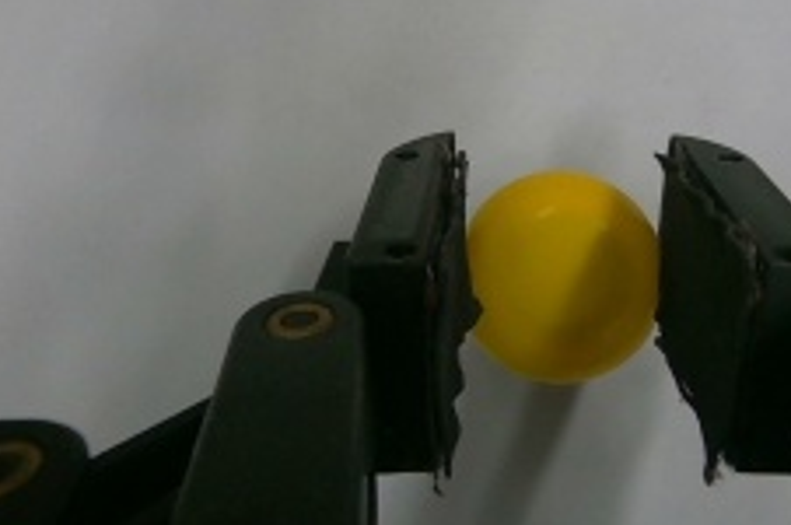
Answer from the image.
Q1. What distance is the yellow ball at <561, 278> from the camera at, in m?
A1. 0.090 meters

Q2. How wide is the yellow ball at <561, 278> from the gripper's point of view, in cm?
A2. 2.2 centimeters

